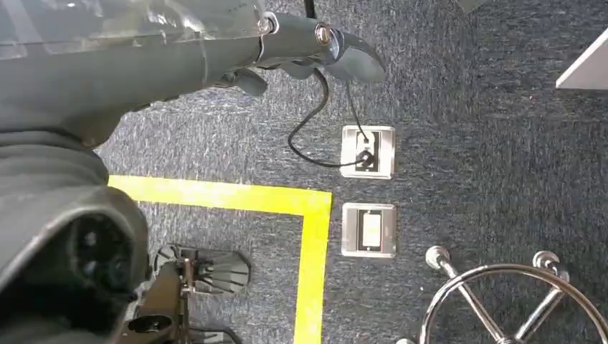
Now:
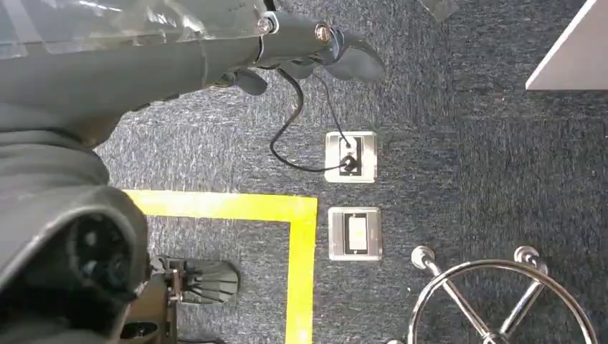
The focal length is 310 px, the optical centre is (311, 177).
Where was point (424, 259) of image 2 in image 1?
[439, 259]
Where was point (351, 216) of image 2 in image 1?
[366, 212]
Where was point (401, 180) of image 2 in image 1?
[418, 177]
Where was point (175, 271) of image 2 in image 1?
[186, 261]
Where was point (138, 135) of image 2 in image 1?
[152, 122]
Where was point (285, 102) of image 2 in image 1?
[302, 93]
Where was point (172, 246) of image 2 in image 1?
[184, 234]
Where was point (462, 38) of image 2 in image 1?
[490, 31]
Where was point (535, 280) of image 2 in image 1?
[554, 287]
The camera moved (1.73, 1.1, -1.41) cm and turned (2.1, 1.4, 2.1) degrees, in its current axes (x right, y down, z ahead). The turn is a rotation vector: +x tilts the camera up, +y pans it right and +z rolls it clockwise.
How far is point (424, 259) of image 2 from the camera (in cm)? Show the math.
Same point in image 1: (439, 259)
Lens distortion: small
Corrected for the turn = (439, 259) rotated by (-2.1, -1.4, -2.1) degrees = (435, 266)
Disparity in x = 435 - 424 = 11 px
Pixels from centre = 435 - 311 = 124 px
Depth = (focal length × move right - pixels from centre × move ahead) / disparity = (310 × 1.73 - 124 × (-1.41)) / 11 = (536.3 - (-174.84)) / 11 = 711.14 / 11 = 64.6 cm
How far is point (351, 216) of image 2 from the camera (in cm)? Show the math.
Same point in image 1: (366, 212)
Lens distortion: small
Corrected for the turn = (366, 212) rotated by (-2.1, -1.4, -2.1) degrees = (360, 221)
Disparity in x = 360 - 351 = 9 px, too small to triangulate
Estimated depth ≈ 71.4 cm
